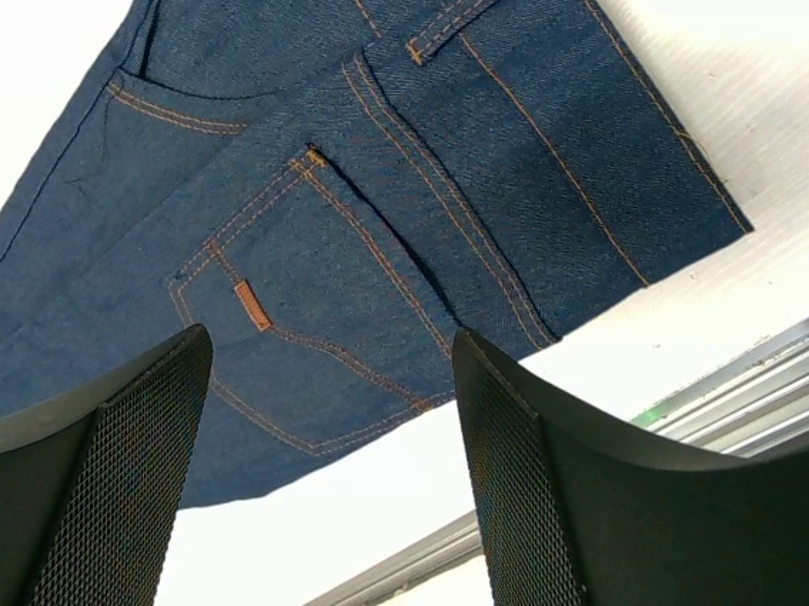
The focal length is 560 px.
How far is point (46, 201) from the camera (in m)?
0.333
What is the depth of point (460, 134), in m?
0.223
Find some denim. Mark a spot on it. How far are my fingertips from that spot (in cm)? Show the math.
Where the fingertips would meet: at (329, 334), depth: about 14.9 cm
Denim: at (347, 143), depth: about 24.3 cm
Ahead = object depth - fingertip depth = 24.3 - 14.9 = 9.4 cm
Right of the fingertips: about 0.4 cm
Down from the fingertips: about -7.3 cm
Straight-line distance = sqrt(ahead^2 + right^2 + down^2) = sqrt(9.4^2 + 0.4^2 + (-7.3)^2) = 11.9 cm
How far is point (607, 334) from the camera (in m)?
0.268
